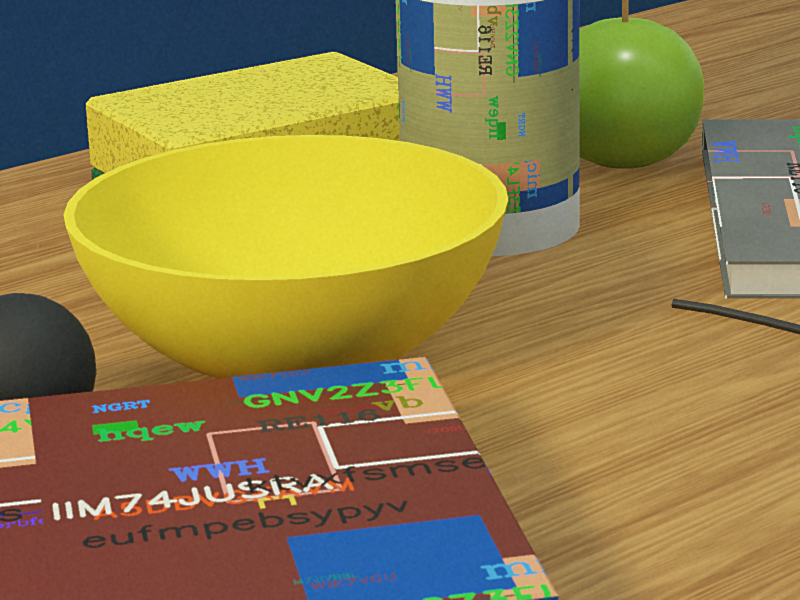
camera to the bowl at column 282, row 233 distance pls Roughly 74.8 centimetres.
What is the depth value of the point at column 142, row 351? Roughly 71.1 centimetres.
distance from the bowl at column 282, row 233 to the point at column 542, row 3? Roughly 11.4 centimetres.
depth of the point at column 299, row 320 Roughly 63.7 centimetres.
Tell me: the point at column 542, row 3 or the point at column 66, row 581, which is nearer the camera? The point at column 66, row 581.
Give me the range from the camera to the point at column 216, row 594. Roughly 51.2 centimetres.
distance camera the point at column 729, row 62 Roughly 99.9 centimetres.
